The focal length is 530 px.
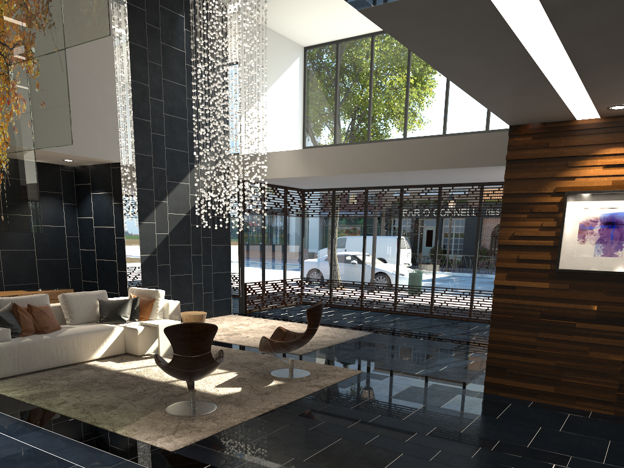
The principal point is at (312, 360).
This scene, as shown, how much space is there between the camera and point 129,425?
467 centimetres

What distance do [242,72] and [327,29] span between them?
7.00 ft

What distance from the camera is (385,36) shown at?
36.3ft

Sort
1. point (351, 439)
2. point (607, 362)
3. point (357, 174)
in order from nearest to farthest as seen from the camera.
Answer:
1. point (351, 439)
2. point (607, 362)
3. point (357, 174)

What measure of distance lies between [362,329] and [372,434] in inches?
212

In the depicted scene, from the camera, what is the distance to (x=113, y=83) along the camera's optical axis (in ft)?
27.2

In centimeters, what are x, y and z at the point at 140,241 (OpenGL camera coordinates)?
(-298, 206, -911)

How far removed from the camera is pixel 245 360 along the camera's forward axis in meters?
7.19

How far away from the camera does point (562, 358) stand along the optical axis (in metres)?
5.41

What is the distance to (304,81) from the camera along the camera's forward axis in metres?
12.3

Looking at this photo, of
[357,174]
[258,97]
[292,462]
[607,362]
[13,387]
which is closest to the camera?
[292,462]

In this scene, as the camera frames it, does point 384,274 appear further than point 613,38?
Yes

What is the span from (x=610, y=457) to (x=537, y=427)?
0.73 m

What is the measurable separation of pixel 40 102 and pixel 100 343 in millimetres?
3881

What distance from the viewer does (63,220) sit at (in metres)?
9.25

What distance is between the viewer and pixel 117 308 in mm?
7439

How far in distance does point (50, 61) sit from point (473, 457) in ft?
13.4

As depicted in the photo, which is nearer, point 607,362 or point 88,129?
point 607,362

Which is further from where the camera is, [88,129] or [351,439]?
[88,129]

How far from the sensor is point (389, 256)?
39.1ft

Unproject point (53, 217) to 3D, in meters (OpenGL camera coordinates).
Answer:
(-4.47, 2.47, -9.08)

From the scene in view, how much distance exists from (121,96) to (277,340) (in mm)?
5072

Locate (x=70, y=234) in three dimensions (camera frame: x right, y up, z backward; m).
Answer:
(-4.31, 2.25, -9.39)
